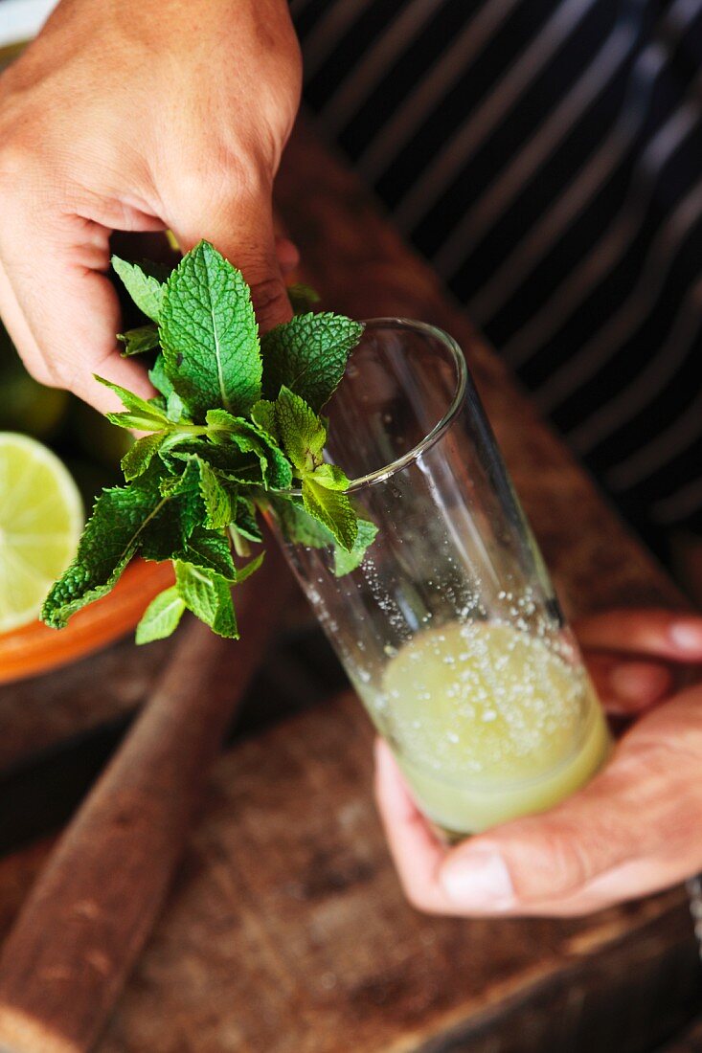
In camera coordinates, the mint leaf at column 210, row 334 has a depth of 38 centimetres.
The vector from the bunch of mint at column 215, row 446 to the tall drinking glass at column 447, row 596 has a length of 10 centimetres.
Along the camera's viewing axis, the bunch of mint at column 215, row 446 is 38 centimetres out.
From the viewpoint of this photo, point column 29, row 720 is 61 centimetres away.
